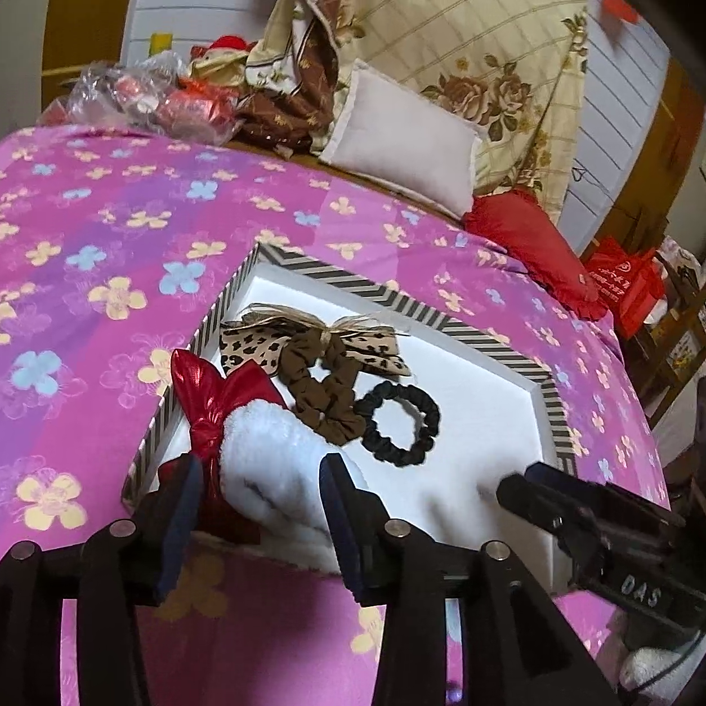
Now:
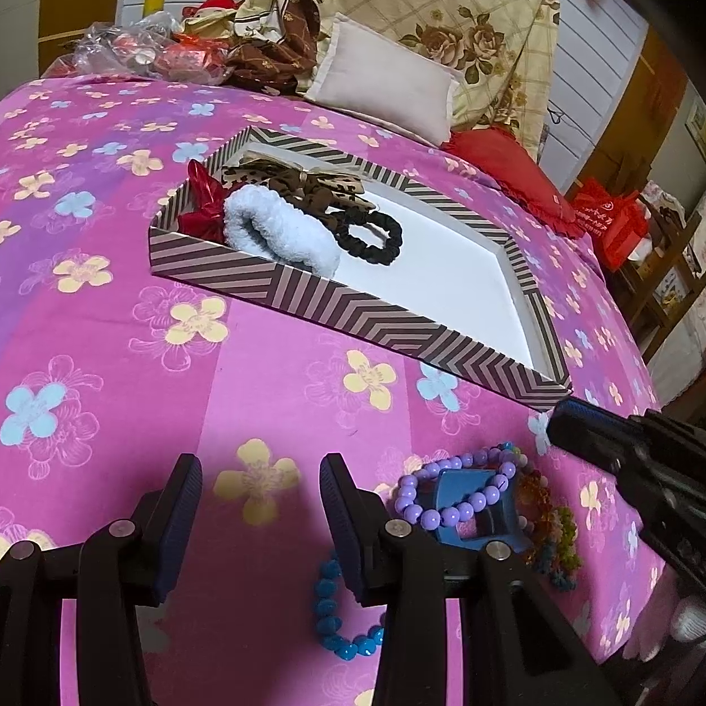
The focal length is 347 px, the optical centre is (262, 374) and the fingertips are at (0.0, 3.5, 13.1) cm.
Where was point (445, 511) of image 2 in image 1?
out of view
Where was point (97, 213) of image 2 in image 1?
[63, 390]
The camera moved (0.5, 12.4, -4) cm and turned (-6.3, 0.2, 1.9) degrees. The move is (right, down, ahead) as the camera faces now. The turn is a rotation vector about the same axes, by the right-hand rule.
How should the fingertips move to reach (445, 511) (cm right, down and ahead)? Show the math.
In image 1: out of view, so can't triangulate
Depth by eye ≈ 13.4 cm
Right of the camera ≈ 8.4 cm
Down from the camera ≈ 6.3 cm
From the fingertips = (right, down, depth) − fingertips = (8.4, 6.3, 13.4) − (0.0, 3.5, 13.1) = (8.4, 2.8, 0.3) cm
Between the fingers? no
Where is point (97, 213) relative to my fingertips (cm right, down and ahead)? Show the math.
In image 1: (63, 390)
Lens distortion: too large to triangulate
Depth by eye ≈ 23.7 cm
Right of the camera ≈ -13.4 cm
Down from the camera ≈ -13.0 cm
From the fingertips = (right, down, depth) − fingertips = (-13.4, -13.0, 23.7) − (0.0, 3.5, 13.1) = (-13.4, -16.5, 10.6) cm
Between the fingers? no
